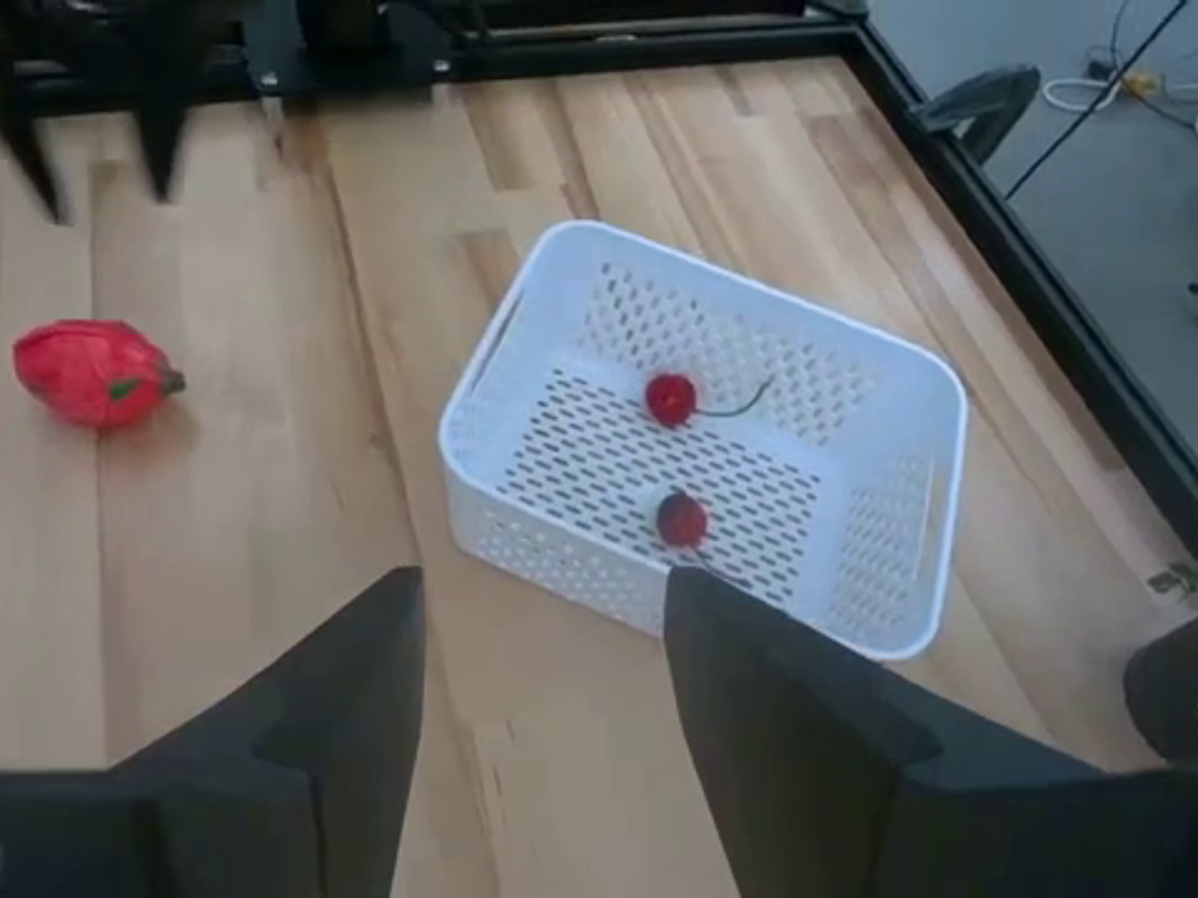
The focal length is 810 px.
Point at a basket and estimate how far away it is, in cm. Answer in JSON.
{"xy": [822, 475], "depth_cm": 40.6}
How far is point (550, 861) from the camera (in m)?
0.312
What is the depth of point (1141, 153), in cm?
183.0
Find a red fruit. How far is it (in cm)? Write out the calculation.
Position in the image: (101, 375)
Endpoints: (42, 327), (148, 413)
Apparent size = sqrt((148 - 42)**2 + (413 - 327)**2) = 136 px
True size ~ 5.9 cm
Depth = focal length * true size / apparent size = 810 * 5.9 / 136 = 35.1 cm
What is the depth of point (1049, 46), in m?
2.026
